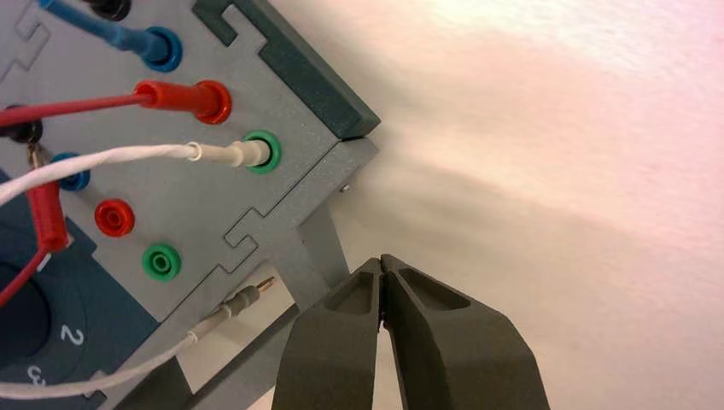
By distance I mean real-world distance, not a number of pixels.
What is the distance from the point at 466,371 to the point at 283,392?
3.6 cm

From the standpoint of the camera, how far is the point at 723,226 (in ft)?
0.594

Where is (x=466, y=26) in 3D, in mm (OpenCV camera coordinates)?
(54, -89, 182)

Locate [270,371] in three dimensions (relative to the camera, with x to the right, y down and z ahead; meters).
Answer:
(-0.036, 0.067, 0.143)

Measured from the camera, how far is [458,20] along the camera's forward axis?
0.598 ft

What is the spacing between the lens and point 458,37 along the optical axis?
184mm

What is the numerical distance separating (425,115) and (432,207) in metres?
0.050

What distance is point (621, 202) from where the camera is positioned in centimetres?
18.6

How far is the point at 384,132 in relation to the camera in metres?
0.198

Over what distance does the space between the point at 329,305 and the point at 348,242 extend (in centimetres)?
12.1

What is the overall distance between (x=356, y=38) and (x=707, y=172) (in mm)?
187

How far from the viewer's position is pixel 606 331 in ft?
0.655

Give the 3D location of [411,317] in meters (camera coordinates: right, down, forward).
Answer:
(0.013, 0.030, 0.095)

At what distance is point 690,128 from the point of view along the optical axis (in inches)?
6.86

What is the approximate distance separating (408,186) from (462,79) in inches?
2.46

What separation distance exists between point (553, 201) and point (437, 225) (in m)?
0.062

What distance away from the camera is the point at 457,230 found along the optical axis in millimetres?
203

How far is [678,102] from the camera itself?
0.173m

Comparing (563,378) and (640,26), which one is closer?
(640,26)
